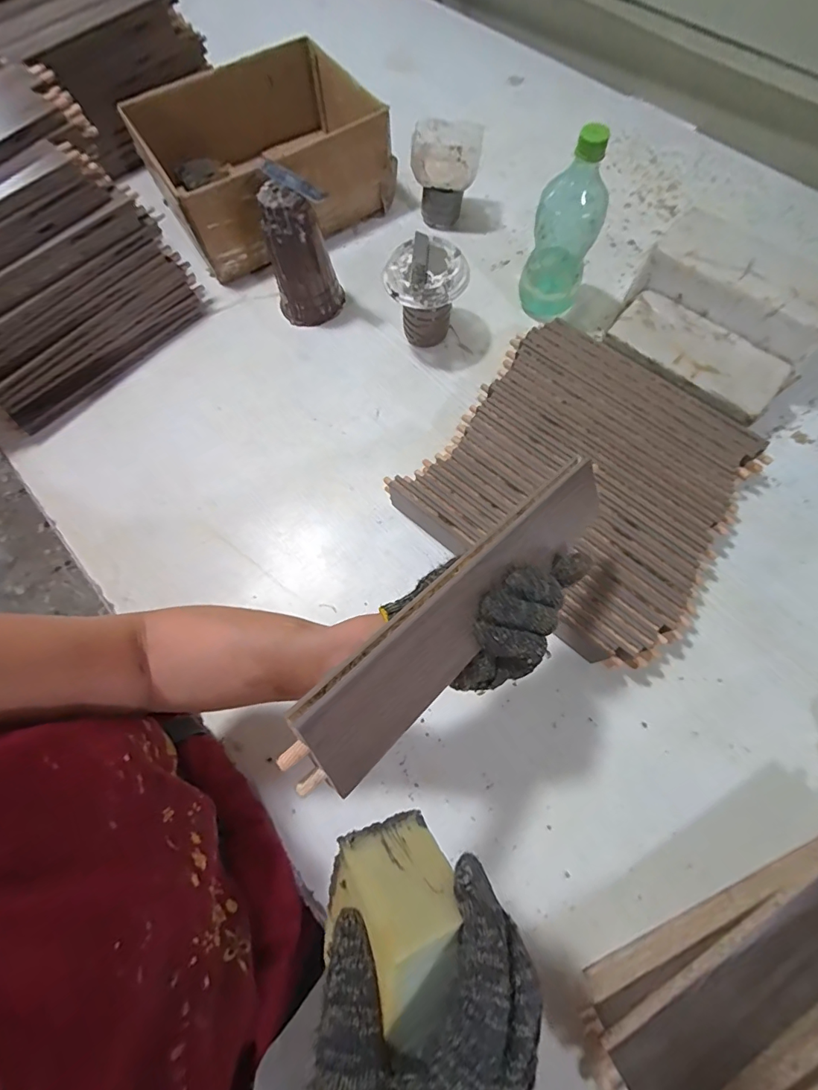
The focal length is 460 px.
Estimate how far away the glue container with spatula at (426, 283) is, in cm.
60.2
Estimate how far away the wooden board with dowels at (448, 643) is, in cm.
28.9
